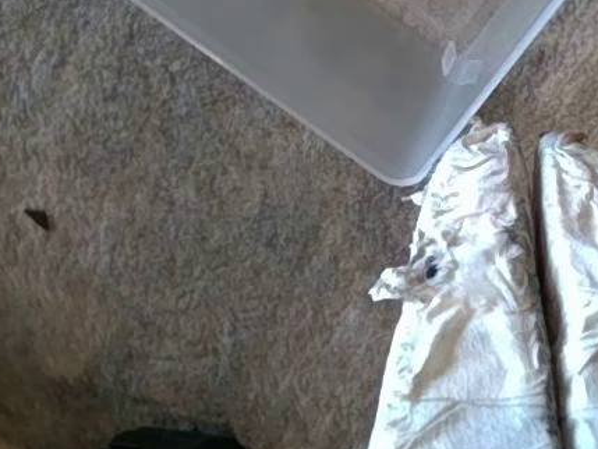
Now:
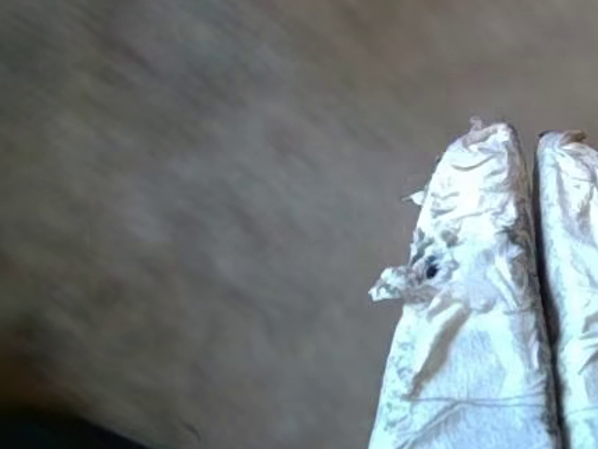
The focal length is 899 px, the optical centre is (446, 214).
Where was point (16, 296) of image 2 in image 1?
out of view
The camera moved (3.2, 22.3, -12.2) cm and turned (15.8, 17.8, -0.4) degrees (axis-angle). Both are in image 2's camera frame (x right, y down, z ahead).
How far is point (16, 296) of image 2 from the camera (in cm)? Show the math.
Match in image 1: out of view, so can't triangulate
Depth ≈ 54.7 cm
